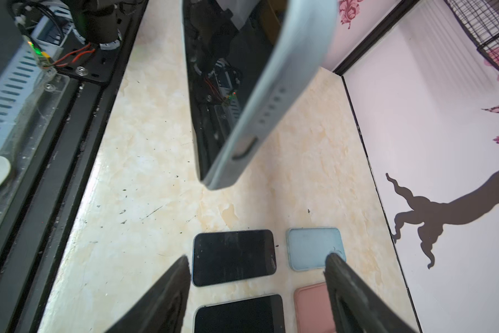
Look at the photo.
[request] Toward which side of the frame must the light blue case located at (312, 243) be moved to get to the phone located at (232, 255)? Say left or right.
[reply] Left
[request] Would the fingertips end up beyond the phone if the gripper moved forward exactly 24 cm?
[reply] Yes
